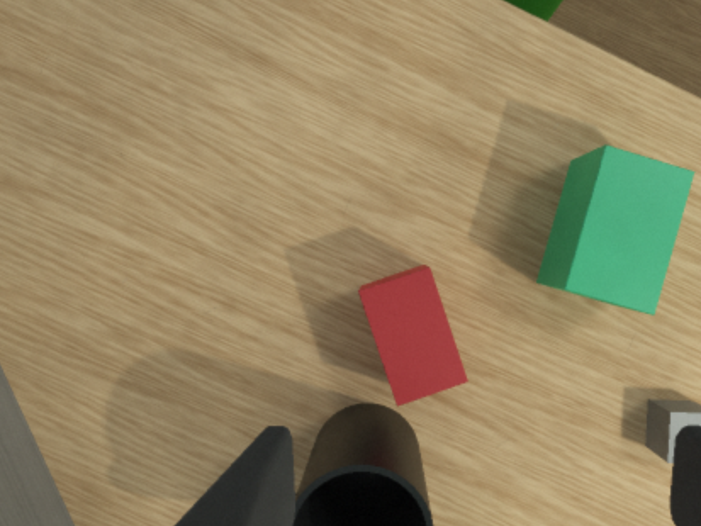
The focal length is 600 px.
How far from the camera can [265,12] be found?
36.4 cm

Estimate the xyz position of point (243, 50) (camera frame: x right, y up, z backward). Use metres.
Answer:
(-0.063, 0.128, -0.365)

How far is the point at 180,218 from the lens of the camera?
0.37 metres

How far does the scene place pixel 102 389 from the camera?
0.38 metres

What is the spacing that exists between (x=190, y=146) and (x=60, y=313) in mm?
125

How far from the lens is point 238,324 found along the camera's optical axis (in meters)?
0.37

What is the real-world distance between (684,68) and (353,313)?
1033mm

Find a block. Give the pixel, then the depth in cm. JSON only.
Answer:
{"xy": [413, 335], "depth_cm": 31.5}

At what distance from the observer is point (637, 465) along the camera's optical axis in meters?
0.36

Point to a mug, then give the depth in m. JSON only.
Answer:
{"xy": [364, 499], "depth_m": 0.364}

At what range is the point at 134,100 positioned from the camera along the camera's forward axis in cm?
36.9

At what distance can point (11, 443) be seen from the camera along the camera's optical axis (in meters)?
0.36

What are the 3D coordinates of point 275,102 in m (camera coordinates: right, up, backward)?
(-0.044, 0.097, -0.365)

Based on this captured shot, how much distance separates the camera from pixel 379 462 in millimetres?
268
